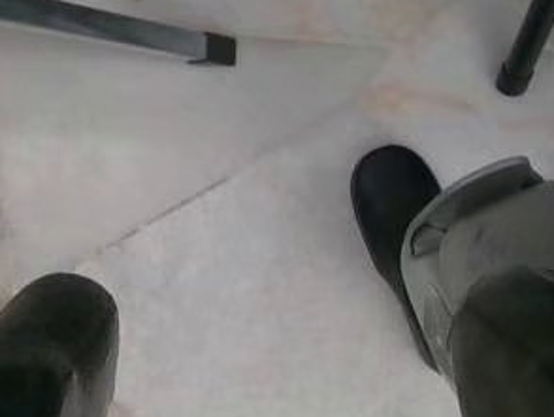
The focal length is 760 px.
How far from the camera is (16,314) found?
0.085 metres

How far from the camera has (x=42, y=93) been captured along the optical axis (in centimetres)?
57.6

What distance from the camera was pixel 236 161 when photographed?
0.580 metres

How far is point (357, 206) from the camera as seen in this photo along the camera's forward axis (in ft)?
1.877

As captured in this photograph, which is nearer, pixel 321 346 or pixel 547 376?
pixel 547 376

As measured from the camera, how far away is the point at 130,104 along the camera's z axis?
1.898 feet

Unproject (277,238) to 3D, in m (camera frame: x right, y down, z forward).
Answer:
(0.001, 0.024, 0.581)

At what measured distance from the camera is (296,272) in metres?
0.582

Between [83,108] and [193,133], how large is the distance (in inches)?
3.37

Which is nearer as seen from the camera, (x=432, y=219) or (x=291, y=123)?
(x=432, y=219)

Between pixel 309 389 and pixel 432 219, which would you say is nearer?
pixel 432 219

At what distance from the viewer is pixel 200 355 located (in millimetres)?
583

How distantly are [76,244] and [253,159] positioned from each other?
152mm

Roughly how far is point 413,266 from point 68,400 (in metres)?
0.370

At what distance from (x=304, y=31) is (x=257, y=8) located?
0.039 metres

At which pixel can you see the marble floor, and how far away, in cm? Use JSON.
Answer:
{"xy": [245, 117], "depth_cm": 58.0}

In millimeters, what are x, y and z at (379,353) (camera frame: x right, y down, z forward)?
(79, 112, 581)

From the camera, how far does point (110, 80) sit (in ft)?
1.895
